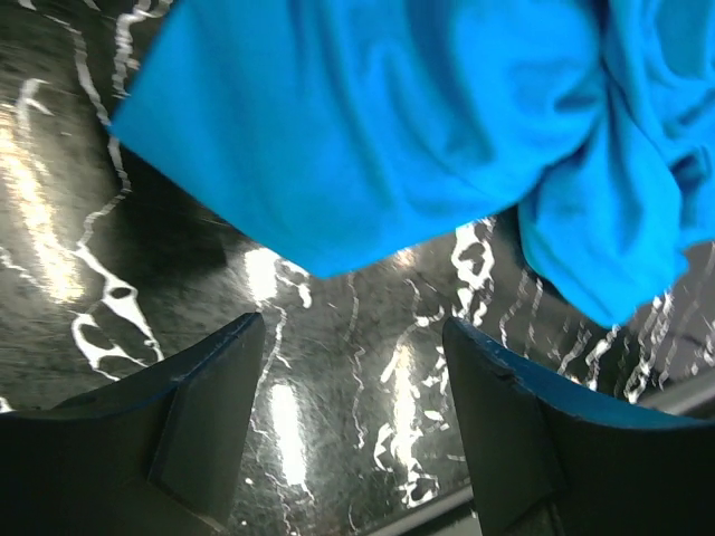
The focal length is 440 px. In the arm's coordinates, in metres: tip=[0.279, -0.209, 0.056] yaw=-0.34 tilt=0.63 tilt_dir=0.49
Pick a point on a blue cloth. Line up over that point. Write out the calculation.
Blue cloth: at (349, 128)
Where the gripper would land: (307, 277)
Error right in the image: about 0.013 m
Error up in the image: about 0.062 m
Image right, in the arm's axes = (cos(yaw), sin(yaw)) = (cos(-0.34), sin(-0.34)) = (0.943, -0.333)
Image up, in the arm's axes = (-sin(yaw), cos(yaw)) = (0.333, 0.943)
Move = error right * image right + error up * image up = 0.013 * (0.943, -0.333) + 0.062 * (0.333, 0.943) = (0.033, 0.054) m
Target = tip + move = (0.279, -0.209) + (0.033, 0.054) = (0.312, -0.155) m
Distance to move = sqrt(0.033^2 + 0.054^2) = 0.063 m
Already lined up (within 0.02 m)? 0.063 >= 0.02, so no
